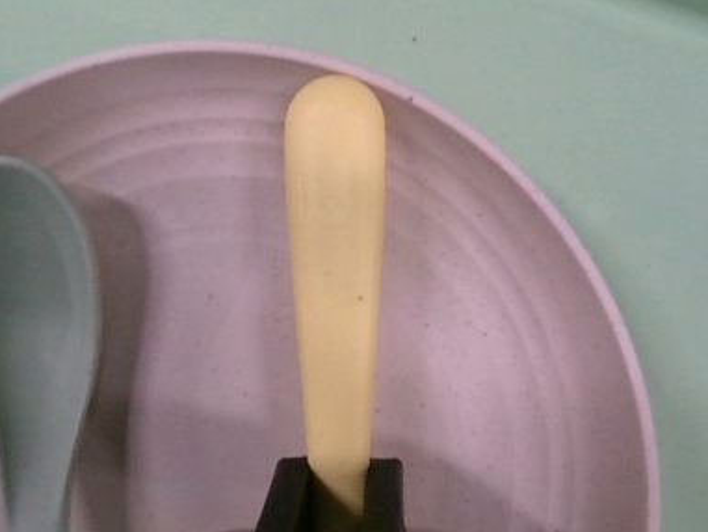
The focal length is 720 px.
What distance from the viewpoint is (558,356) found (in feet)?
0.570

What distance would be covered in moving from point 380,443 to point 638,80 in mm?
113

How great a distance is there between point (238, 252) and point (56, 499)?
6.9cm

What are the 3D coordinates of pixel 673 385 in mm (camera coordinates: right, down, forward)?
(80, 30, 177)

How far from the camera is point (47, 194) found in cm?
16.8

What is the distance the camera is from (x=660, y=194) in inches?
7.01

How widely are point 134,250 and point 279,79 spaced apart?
57 mm

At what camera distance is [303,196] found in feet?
0.485

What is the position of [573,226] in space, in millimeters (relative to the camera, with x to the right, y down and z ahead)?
(56, -10, 180)

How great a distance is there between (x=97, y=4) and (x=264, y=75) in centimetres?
5.9

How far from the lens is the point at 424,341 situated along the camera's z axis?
0.179 meters

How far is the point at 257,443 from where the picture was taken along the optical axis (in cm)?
18.0

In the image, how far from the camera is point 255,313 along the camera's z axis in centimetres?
18.0

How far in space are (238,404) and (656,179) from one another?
0.119 m

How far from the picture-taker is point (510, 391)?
0.177 m

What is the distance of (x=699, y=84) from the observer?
0.584ft

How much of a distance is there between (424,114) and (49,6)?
0.108 metres

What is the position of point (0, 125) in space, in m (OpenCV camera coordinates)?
(-0.081, -0.032, 0.167)
